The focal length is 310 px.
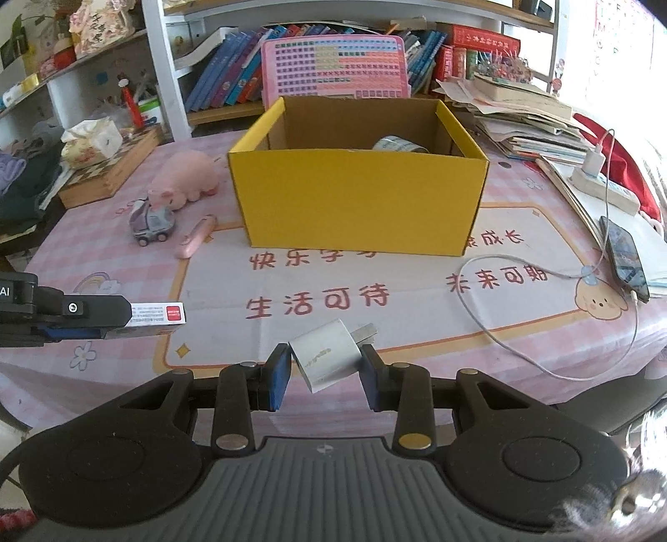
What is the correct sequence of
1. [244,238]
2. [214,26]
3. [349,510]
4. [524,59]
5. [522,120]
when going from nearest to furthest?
1. [349,510]
2. [244,238]
3. [522,120]
4. [524,59]
5. [214,26]

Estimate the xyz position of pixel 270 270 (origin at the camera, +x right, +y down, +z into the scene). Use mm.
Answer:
(-54, -7, 327)

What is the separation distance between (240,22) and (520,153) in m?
0.799

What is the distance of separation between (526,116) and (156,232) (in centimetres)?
67.0

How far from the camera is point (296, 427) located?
255mm

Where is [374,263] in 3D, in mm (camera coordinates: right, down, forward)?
(56, -15, 325)

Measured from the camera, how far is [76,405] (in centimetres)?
26.5

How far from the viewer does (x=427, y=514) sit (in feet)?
0.120

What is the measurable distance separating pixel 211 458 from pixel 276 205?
276mm

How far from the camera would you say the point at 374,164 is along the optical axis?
25.5 cm

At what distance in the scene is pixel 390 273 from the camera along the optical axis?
1.034 ft

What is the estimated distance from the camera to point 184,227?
0.393 meters

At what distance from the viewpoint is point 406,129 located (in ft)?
1.360

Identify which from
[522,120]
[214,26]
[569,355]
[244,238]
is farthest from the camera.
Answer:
[214,26]

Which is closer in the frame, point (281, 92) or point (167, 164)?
point (167, 164)

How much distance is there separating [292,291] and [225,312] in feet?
0.226

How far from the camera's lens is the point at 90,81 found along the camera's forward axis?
2.197 ft

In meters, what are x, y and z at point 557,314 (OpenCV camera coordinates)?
(0.253, 0.040, 0.262)

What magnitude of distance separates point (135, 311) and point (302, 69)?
62.7cm

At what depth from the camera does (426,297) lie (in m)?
0.291

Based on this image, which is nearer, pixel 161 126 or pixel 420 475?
pixel 420 475

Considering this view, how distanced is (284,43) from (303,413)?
70.0 centimetres

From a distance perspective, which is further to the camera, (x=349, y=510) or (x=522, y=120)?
(x=522, y=120)
